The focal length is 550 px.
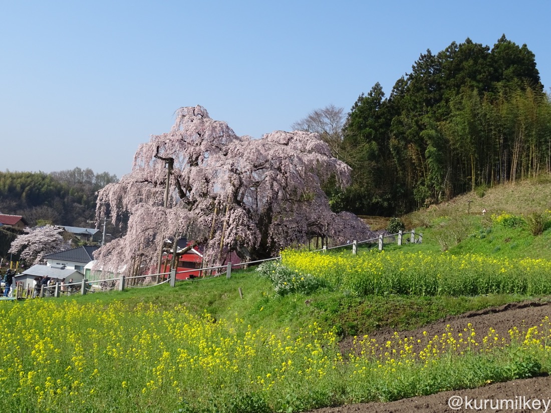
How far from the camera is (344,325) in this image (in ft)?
31.9

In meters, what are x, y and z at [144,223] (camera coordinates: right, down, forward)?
(-4.78, 0.60, 20.09)

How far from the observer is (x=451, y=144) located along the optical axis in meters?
35.1

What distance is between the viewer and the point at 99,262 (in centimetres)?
2181

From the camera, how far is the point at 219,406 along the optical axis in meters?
5.62

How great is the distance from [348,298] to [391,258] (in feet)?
9.07

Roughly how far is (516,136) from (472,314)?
26.4 m

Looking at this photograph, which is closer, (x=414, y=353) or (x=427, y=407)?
(x=427, y=407)

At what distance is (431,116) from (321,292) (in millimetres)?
28791

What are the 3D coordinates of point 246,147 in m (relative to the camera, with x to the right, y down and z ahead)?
(-1.10, -2.21, 20.61)

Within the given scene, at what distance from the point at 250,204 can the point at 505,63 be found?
86.4 ft

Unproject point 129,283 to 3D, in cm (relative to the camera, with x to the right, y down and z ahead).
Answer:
(-575, 304, 2170)

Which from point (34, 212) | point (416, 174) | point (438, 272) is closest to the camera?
point (438, 272)

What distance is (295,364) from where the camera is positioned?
7160 millimetres

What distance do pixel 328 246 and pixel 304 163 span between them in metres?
4.17

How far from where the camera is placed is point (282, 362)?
7332 millimetres

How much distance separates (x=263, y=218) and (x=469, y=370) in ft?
52.2

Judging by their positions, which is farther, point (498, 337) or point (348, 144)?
point (348, 144)

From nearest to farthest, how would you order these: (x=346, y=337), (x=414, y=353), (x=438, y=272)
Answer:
(x=414, y=353) → (x=346, y=337) → (x=438, y=272)

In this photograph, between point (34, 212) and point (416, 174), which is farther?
point (34, 212)

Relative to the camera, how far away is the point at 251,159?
20.3 m

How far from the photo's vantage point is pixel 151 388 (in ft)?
20.3

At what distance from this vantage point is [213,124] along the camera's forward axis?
2177cm
